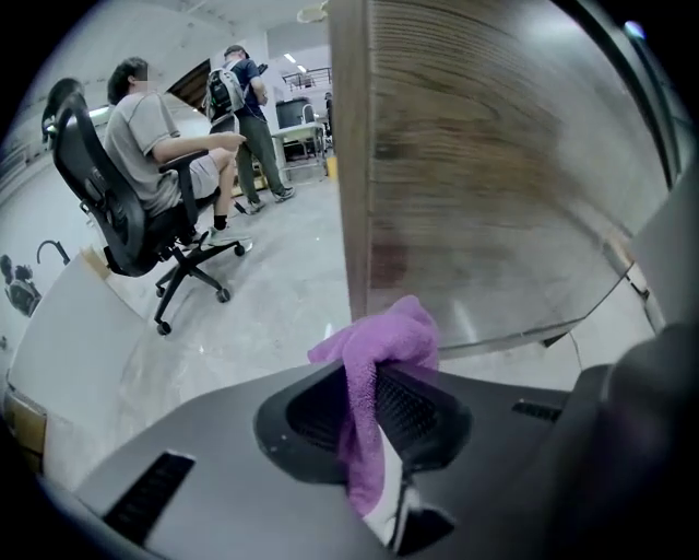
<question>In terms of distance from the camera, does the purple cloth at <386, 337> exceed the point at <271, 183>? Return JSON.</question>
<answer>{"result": false}</answer>
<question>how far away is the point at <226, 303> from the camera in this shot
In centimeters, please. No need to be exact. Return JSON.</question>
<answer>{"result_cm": 66}</answer>
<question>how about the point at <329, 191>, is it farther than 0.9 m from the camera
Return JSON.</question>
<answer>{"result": true}</answer>
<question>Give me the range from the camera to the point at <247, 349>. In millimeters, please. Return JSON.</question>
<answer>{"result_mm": 507}</answer>
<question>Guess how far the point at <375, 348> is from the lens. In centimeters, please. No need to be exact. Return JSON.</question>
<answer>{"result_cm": 9}</answer>
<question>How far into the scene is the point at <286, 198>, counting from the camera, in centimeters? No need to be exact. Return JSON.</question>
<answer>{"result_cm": 162}</answer>
